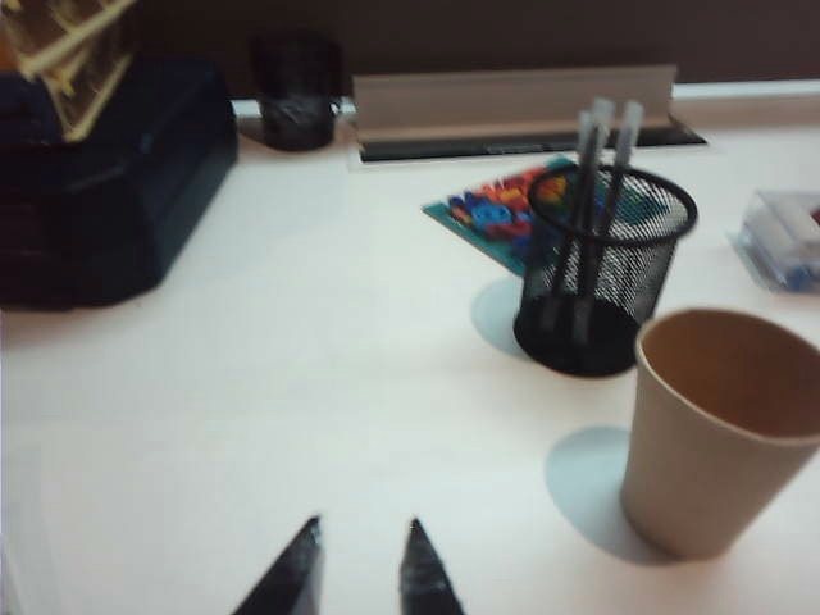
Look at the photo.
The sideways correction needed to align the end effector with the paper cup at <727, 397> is 14.8 cm right.
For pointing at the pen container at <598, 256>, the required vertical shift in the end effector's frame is down.
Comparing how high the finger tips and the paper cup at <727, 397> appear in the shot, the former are lower.
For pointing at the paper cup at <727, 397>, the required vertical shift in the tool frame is down.
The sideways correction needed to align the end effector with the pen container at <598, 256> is 9.8 cm right.
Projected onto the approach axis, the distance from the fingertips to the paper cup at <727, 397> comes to 15.2 cm.
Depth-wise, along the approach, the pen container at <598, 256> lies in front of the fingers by 21.0 cm.
